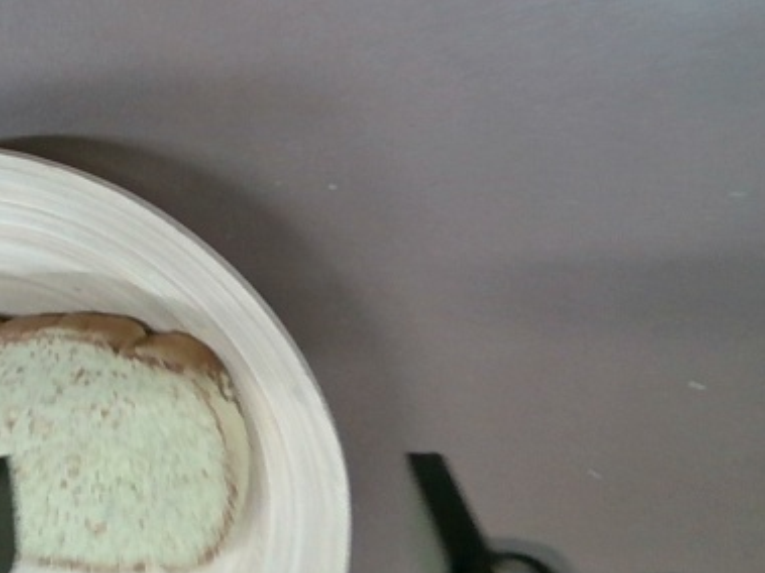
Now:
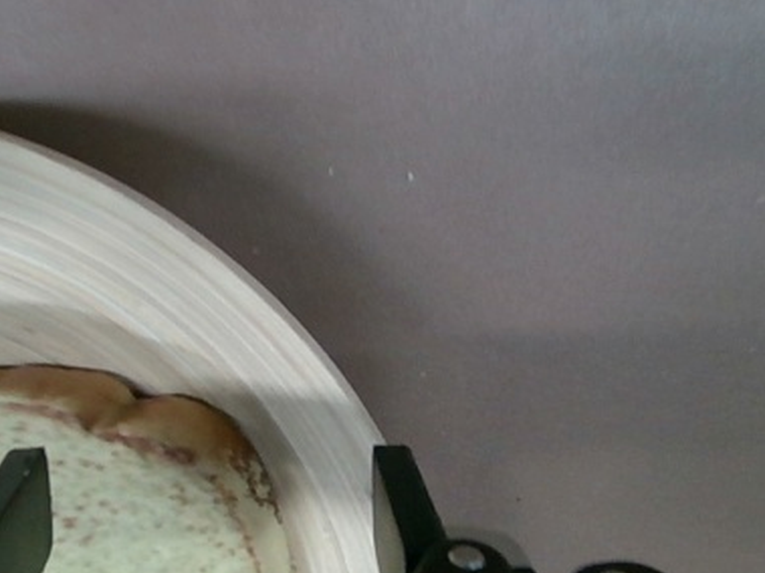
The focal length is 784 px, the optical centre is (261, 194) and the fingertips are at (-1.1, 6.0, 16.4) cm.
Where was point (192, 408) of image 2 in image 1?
[183, 339]
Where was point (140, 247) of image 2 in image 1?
[149, 236]
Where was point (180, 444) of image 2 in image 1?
[174, 360]
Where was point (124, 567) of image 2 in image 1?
[140, 442]
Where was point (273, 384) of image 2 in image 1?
[234, 323]
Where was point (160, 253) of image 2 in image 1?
[162, 240]
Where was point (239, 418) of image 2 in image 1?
[212, 344]
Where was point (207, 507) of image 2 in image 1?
[192, 400]
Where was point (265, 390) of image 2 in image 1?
[229, 327]
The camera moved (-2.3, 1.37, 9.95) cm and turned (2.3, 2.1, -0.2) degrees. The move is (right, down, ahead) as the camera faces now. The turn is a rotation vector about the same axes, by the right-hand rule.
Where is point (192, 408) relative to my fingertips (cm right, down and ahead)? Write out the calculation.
Same point in image 1: (183, 339)
Lens distortion: small
With the camera's turn undone = (183, 339) rotated by (-2.3, -2.1, 0.2) degrees = (153, 372)
Parallax in x = 153 − 192 = -39 px
Pixels from centre = 153 − 261 = -108 px
Depth = (focal length × move right − pixels from centre × move ahead) ÷ parallax = (784 × (-2.3) − (-108) × 9.95) ÷ (-39) = (-1803.2 − (-1074.6)) ÷ (-39) = -728.6 ÷ (-39) = 18.7 cm
Right of the camera = (x − centre x) × depth ÷ focal length = (192 − 261) × 18.7 ÷ 784 = -1.6 cm
Down from the camera = (y − centre y) × depth ÷ focal length = (408 − 194) × 18.7 ÷ 784 = 5.1 cm
Offset = (right, down, depth) − fingertips = (-1.6, 5.1, 18.7) − (-1.1, 6.0, 16.4) = (-0.5, -0.9, 2.3) cm
Between the fingers? no
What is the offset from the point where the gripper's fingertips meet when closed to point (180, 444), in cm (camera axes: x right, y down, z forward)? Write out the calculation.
Same point in image 1: (174, 360)
Lens distortion: small
With the camera's turn undone = (174, 360) rotated by (-2.3, -2.1, 0.2) degrees = (143, 394)
Parallax in y = 394 − 444 = -50 px
Pixels from centre = 394 − 194 = 200 px
Depth = (focal length × move down − pixels from centre × move ahead) ÷ parallax = (784 × 1.37 − 200 × 9.95) ÷ (-50) = (1074.08 − 1990) ÷ (-50) = -915.92 ÷ (-50) = 18.3 cm
Right of the camera = (x − centre x) × depth ÷ focal length = (180 − 261) × 18.3 ÷ 784 = -1.9 cm
Down from the camera = (y − centre y) × depth ÷ focal length = (444 − 194) × 18.3 ÷ 784 = 5.8 cm
Offset = (right, down, depth) − fingertips = (-1.9, 5.8, 18.3) − (-1.1, 6.0, 16.4) = (-0.8, -0.2, 1.9) cm
Between the fingers? no
